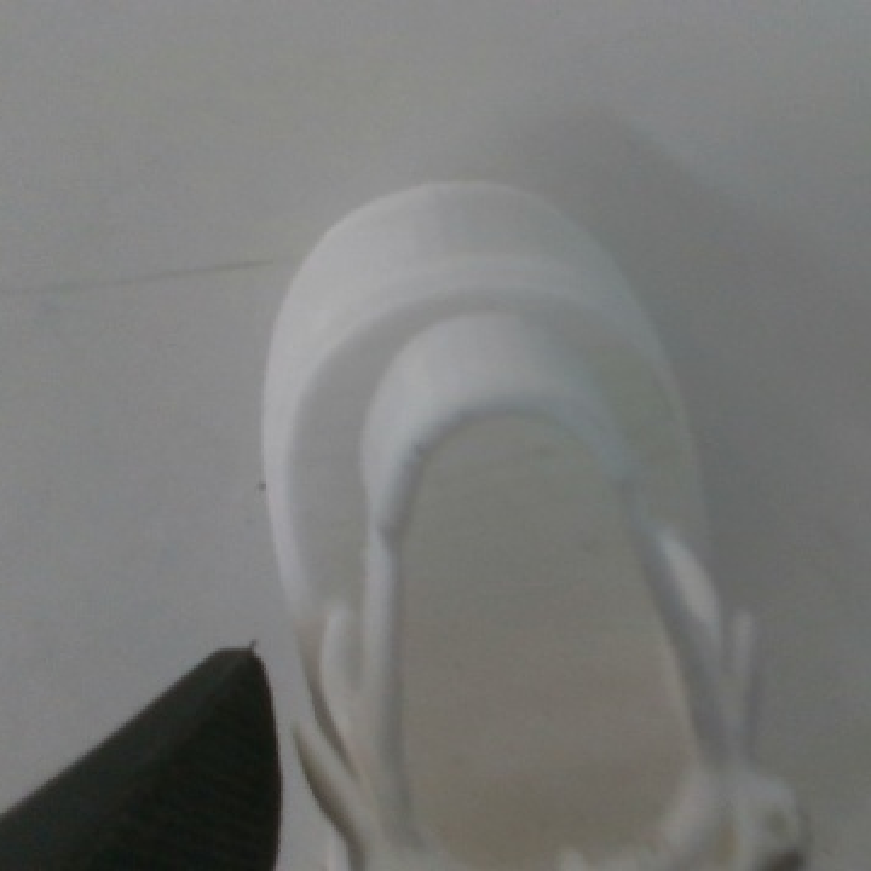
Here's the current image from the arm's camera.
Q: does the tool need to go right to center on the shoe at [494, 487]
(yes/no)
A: no
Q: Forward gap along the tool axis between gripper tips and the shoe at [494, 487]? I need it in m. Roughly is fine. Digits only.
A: 0.02
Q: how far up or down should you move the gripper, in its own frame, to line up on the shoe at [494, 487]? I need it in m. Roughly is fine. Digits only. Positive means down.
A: -0.02
